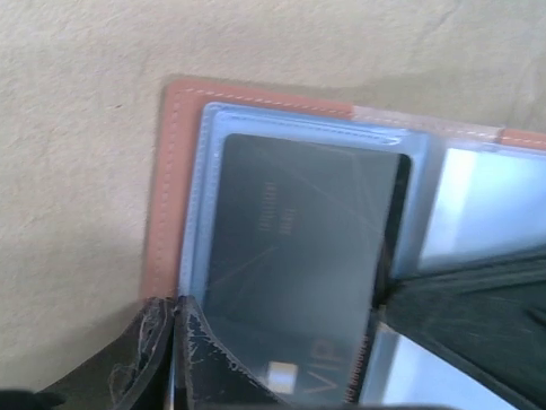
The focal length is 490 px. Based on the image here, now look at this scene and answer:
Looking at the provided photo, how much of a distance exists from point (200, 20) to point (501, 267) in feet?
0.357

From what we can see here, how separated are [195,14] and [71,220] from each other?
0.070 meters

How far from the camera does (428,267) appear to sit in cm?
16.2

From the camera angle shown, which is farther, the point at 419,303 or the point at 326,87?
the point at 326,87

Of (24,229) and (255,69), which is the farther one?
(255,69)

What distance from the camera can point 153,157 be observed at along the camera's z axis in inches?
5.56

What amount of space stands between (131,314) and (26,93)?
0.236ft

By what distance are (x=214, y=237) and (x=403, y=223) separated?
0.200 feet

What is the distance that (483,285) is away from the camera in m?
0.139

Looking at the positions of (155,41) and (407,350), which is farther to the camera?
(407,350)

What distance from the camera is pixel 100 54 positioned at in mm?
129

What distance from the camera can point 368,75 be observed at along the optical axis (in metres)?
0.176

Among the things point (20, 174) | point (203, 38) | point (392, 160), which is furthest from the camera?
point (392, 160)

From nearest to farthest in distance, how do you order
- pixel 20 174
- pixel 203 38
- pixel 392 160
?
pixel 20 174 → pixel 203 38 → pixel 392 160

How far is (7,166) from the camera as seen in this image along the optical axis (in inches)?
4.76

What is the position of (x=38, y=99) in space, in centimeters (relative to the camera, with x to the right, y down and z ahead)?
(-6.2, -2.8, 12.2)

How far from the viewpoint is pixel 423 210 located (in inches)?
6.39

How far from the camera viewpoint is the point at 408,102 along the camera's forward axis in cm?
18.7

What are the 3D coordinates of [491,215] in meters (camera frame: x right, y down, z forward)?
(0.065, 0.003, 0.159)

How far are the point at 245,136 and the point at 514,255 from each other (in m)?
0.087

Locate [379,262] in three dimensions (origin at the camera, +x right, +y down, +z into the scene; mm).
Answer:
(34, 19, 166)

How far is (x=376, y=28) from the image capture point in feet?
0.570

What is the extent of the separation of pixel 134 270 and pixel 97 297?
14 millimetres
